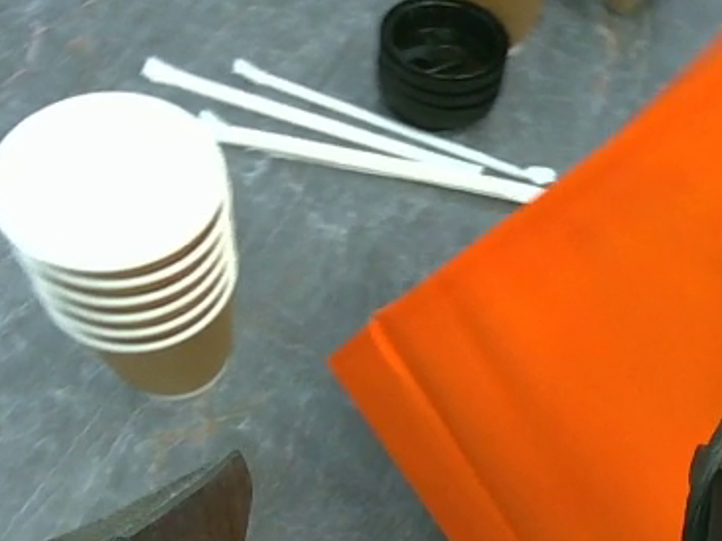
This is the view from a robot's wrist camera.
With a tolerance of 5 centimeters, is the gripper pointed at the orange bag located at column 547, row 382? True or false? false
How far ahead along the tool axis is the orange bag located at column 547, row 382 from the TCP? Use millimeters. approximately 86 millimeters
